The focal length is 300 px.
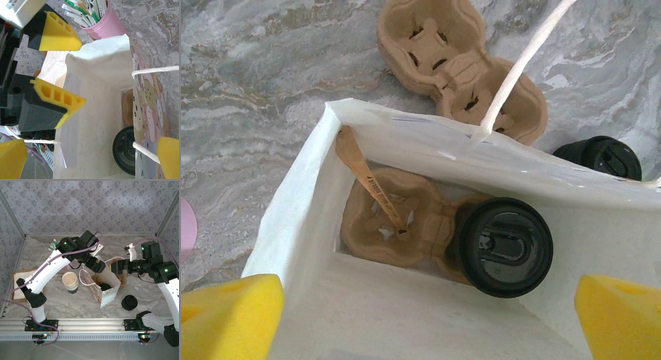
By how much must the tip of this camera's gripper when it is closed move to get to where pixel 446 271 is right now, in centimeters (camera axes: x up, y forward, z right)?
(-6.9, 24.6, 2.4)

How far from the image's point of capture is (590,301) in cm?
8.7

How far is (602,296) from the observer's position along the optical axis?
0.081 metres

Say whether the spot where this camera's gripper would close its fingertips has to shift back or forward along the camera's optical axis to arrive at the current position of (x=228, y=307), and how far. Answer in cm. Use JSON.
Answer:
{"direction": "back", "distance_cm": 2.2}

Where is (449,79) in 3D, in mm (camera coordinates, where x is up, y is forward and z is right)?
(110, 320, 27)

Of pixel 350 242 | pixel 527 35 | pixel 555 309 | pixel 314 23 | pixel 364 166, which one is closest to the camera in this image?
pixel 364 166

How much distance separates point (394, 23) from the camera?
321mm

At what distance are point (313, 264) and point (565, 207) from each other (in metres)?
0.229

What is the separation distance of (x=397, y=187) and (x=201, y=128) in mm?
251

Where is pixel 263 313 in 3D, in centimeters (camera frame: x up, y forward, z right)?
(-3.9, 8.5, -4.7)

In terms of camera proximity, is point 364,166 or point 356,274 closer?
point 364,166

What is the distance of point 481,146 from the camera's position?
132mm

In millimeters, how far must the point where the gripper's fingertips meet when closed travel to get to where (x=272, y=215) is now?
66

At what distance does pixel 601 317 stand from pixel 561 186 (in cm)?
11.2

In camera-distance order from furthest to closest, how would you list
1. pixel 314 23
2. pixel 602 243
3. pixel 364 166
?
pixel 314 23
pixel 602 243
pixel 364 166

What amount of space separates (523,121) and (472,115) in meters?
0.059

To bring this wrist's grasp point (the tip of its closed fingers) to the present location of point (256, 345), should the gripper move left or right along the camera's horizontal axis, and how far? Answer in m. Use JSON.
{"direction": "left", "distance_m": 0.049}

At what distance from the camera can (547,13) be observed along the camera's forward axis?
0.419 meters

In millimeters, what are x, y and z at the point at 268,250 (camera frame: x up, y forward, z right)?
(-28, 116, -62)

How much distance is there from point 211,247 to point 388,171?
23.4cm

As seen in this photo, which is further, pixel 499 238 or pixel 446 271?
pixel 446 271

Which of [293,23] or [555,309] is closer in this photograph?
[555,309]

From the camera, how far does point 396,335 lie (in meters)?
0.186

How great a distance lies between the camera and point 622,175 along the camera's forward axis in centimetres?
34.5

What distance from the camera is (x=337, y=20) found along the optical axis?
380mm

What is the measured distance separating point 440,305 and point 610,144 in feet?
0.893

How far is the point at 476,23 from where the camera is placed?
32.3 centimetres
